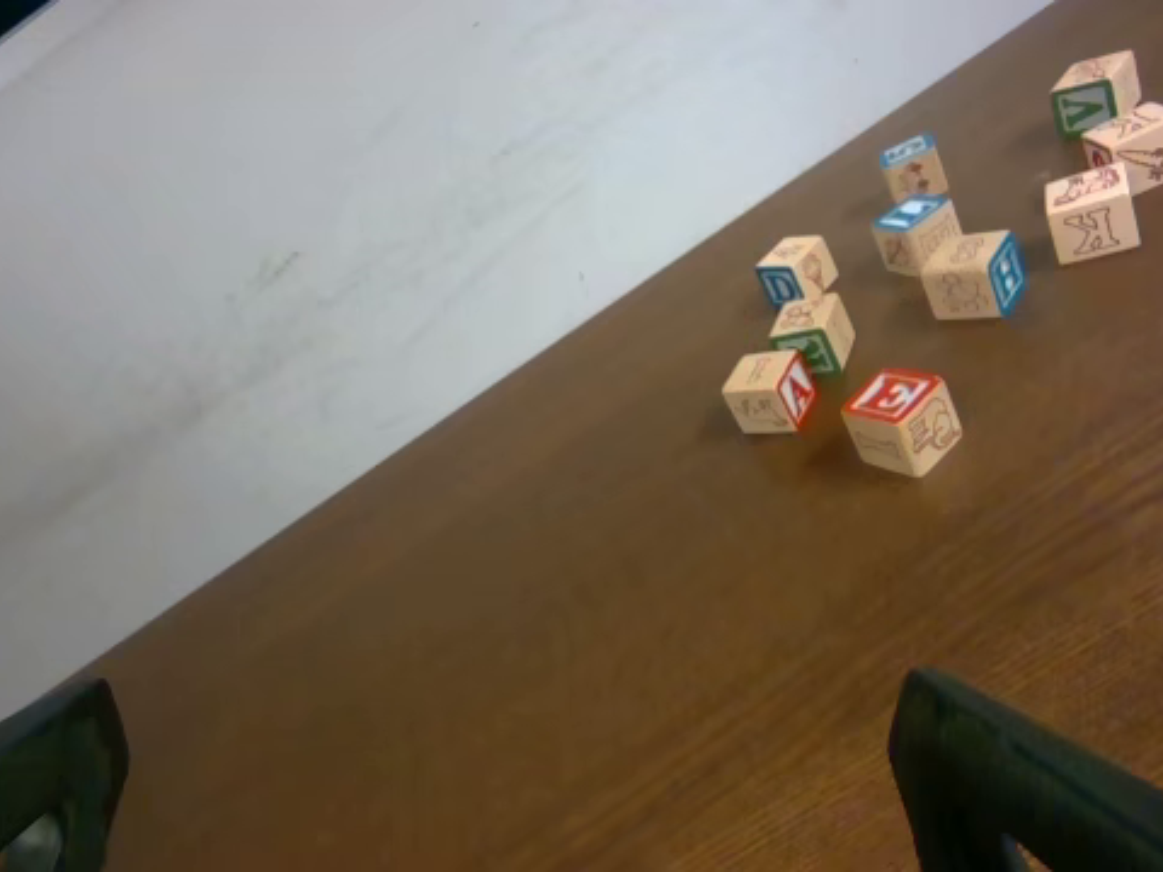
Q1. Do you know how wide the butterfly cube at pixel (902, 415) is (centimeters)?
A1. 4.5

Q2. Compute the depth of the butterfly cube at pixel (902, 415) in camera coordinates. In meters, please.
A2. 0.309

